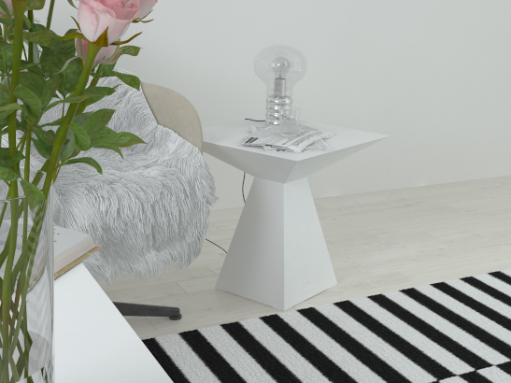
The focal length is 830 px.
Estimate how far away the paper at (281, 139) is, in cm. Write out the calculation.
Edge pixels: (243, 138), (330, 137)
True size ≈ 27.3 cm
Size in pixels = √((330 − 243)² + (138 − 137)²) = 87 px
Distance from the camera = focal length × true size ÷ size in pixels = 830 × 27.3 ÷ 87 = 260.4 cm
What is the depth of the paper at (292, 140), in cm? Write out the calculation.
Edge pixels: (241, 143), (327, 145)
True size ≈ 27.3 cm
Size in pixels = √((327 − 241)² + (145 − 143)²) = 86 px
Distance from the camera = focal length × true size ÷ size in pixels = 830 × 27.3 ÷ 86 = 263.5 cm
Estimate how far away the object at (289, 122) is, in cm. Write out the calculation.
Edge pixels: (289, 105), (289, 135)
True size ≈ 9.3 cm
Size in pixels = 135 − 105 = 30 px
Distance from the camera = focal length × true size ÷ size in pixels = 830 × 9.3 ÷ 30 = 257.3 cm
